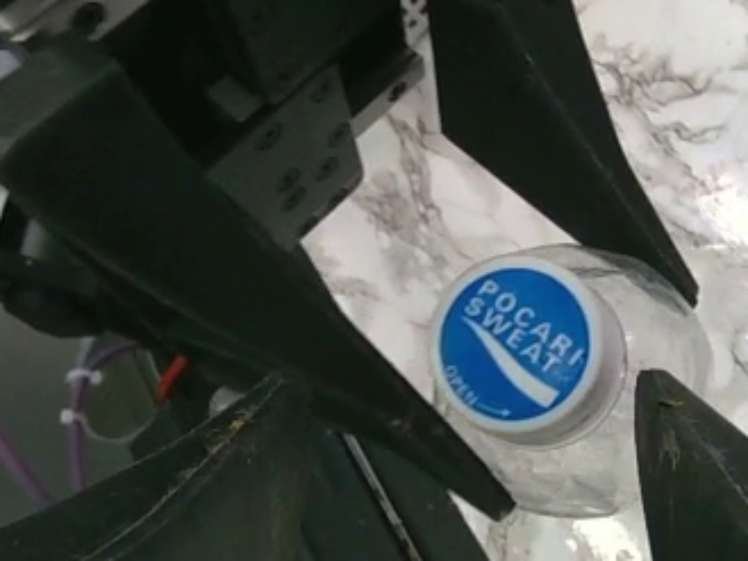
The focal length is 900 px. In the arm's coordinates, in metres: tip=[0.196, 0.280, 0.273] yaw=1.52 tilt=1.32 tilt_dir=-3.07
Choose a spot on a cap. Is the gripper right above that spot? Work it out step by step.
Cap: at (528, 348)
Going straight down, the gripper lands at: (469, 390)
Offset right in the image ≈ 0.013 m
Offset up in the image ≈ 0.005 m
Image right, in the arm's axes = (cos(yaw), sin(yaw)) = (cos(1.52), sin(1.52)) = (0.051, 0.999)
Image up, in the arm's axes = (-sin(yaw), cos(yaw)) = (-0.999, 0.051)
Move = offset right × image right + offset up × image up = 0.013 × (0.051, 0.999) + 0.005 × (-0.999, 0.051) = (-0.004, 0.013) m
Target = tip + move = (0.196, 0.280) + (-0.004, 0.013) = (0.192, 0.293) m
Length of the move = √((-0.004)² + 0.013²) = 0.014 m
Lined up (within 0.02 m)? 0.014 < 0.02, so yes
